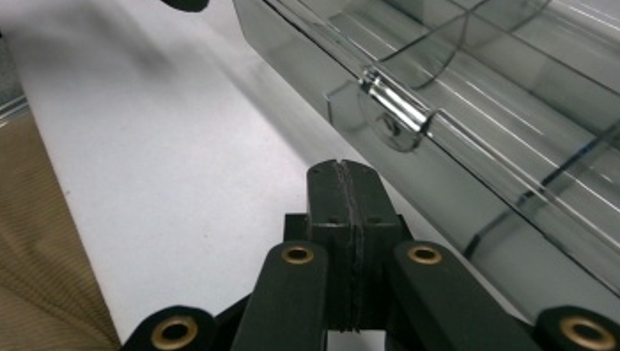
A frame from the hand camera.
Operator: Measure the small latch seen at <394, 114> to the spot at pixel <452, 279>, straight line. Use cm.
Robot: 4.7 cm
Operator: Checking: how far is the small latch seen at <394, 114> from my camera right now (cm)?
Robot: 9.5 cm
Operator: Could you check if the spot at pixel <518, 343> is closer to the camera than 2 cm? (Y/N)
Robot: N
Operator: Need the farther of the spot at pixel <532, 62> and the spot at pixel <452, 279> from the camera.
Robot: the spot at pixel <532, 62>
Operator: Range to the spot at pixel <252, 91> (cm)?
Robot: 16.1 cm
